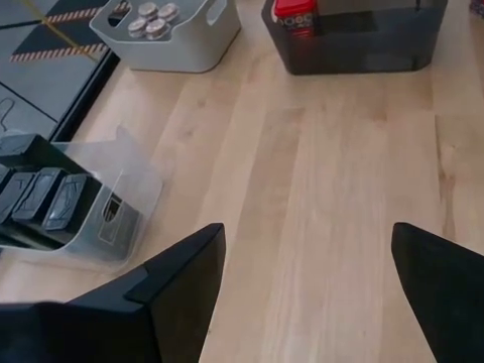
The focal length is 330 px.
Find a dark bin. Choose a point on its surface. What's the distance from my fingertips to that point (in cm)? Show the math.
Where the fingertips would meet: pixel (306, 242), depth ≈ 11.0 cm
Dark bin: pixel (375, 34), depth ≈ 35.5 cm
Forward = object depth - fingertip depth = 35.5 - 11.0 = 24.5 cm
Right of the fingertips ≈ 9.9 cm
Down from the fingertips ≈ -18.3 cm
Straight-line distance = √(forward² + right² + down²) = √(24.5² + 9.9² + (-18.3)²) = 32.1 cm
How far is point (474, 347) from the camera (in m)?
0.067
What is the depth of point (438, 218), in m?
0.280
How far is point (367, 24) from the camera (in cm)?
35.3
